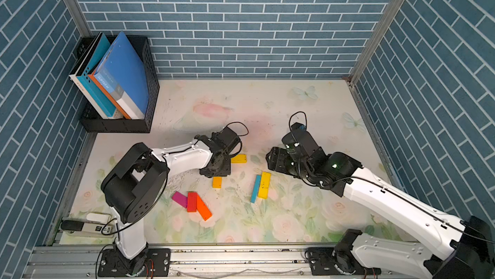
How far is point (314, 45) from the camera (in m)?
1.13
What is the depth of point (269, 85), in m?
1.23
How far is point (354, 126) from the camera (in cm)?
107.9
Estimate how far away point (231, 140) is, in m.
0.77
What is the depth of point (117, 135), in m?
1.03
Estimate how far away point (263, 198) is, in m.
0.88
